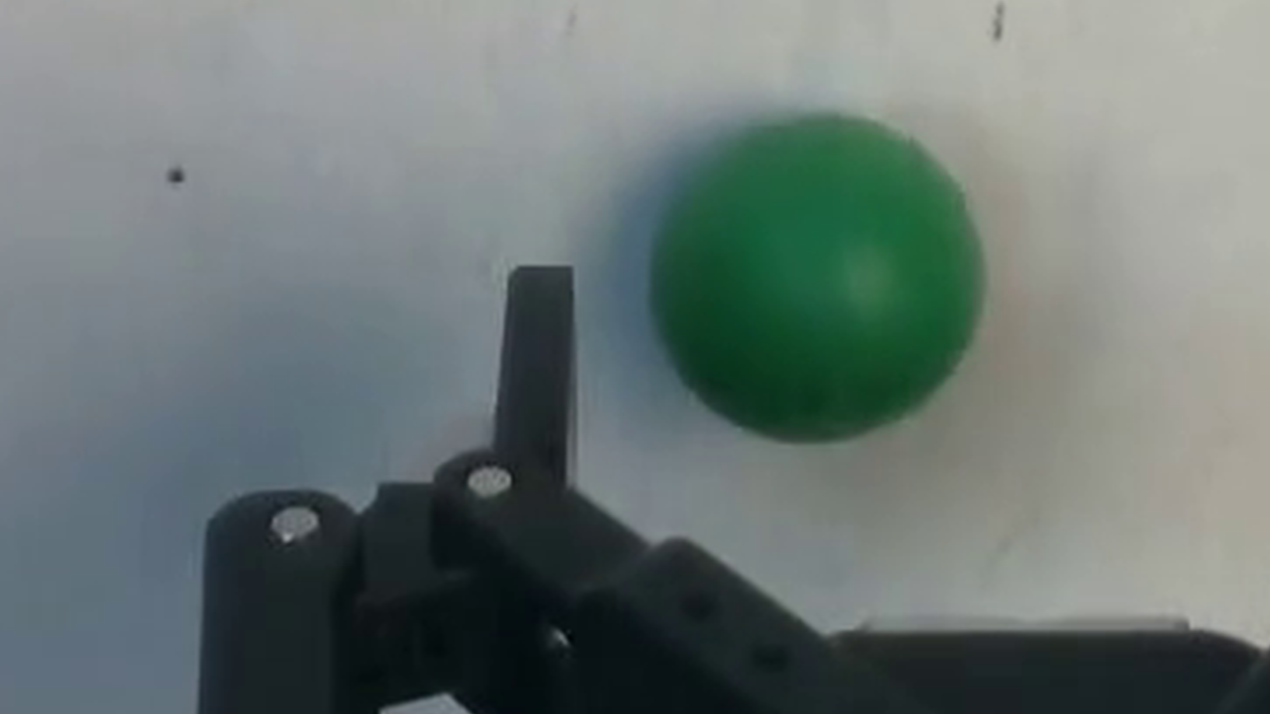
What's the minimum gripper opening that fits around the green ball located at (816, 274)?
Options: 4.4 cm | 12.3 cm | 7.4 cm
4.4 cm
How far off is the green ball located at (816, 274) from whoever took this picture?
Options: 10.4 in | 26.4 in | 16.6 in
10.4 in
